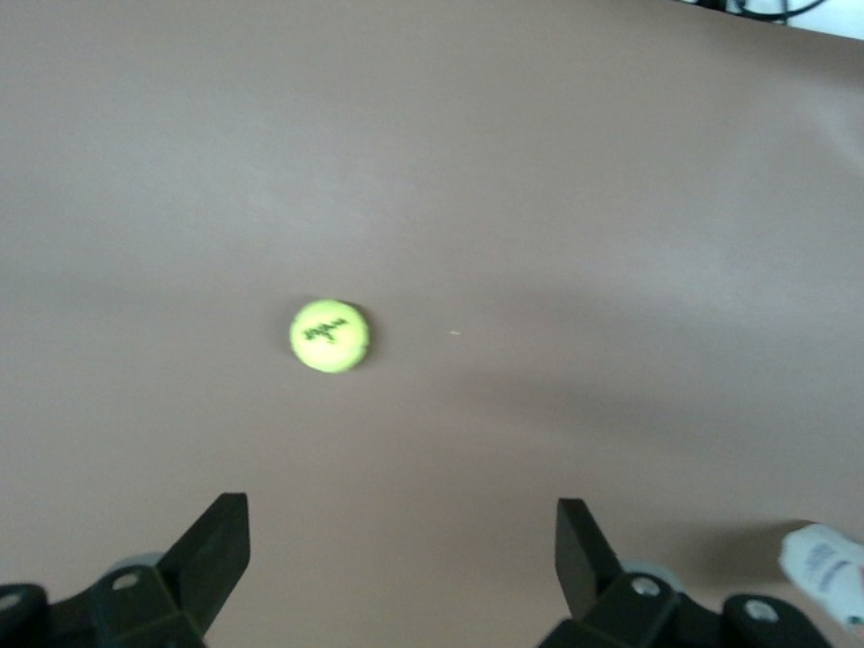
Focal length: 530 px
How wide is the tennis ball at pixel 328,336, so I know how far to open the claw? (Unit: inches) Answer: About 2.9 inches.
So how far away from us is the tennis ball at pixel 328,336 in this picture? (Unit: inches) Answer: About 18.8 inches.
